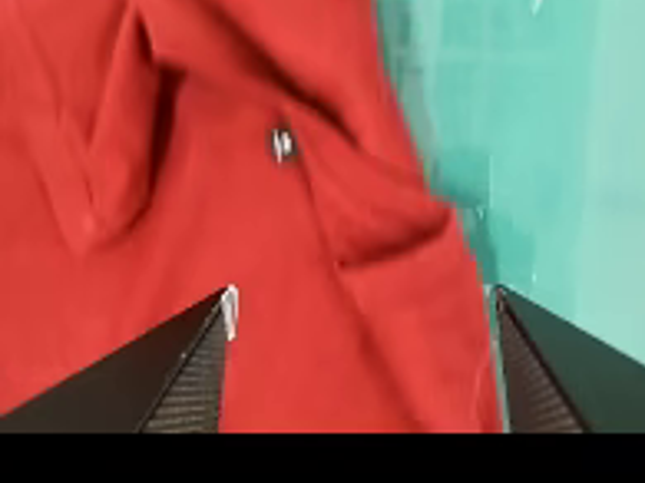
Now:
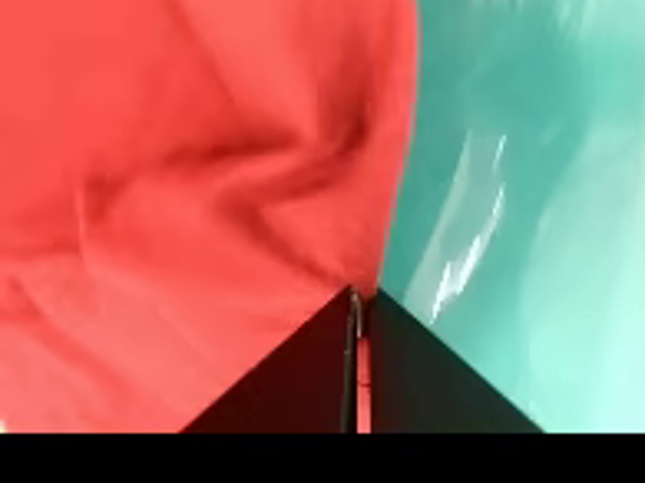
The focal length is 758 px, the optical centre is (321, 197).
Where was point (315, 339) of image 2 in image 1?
on the gripper
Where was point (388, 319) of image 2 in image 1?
on the gripper
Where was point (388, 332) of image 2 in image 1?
on the gripper
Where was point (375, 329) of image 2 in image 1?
on the gripper
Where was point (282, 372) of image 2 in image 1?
on the gripper
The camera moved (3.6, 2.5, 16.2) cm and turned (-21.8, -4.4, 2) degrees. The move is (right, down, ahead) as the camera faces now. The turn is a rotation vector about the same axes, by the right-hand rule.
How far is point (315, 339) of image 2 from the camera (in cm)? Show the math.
In image 1: it moves with the camera, so can't triangulate
Depth by eye ~ 13.8 cm
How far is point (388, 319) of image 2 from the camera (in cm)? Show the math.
In image 1: it moves with the camera, so can't triangulate
Depth by eye ~ 14.9 cm
